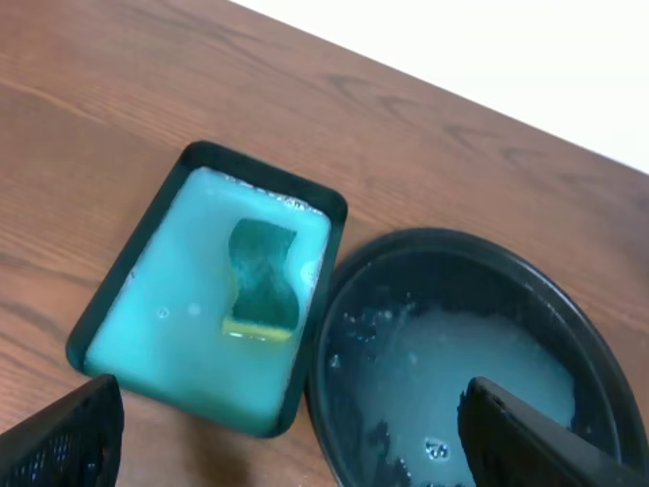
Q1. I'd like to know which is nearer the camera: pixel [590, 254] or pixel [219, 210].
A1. Pixel [219, 210]

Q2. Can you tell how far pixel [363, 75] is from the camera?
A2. Approximately 693 millimeters

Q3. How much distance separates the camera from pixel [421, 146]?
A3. Approximately 644 millimeters

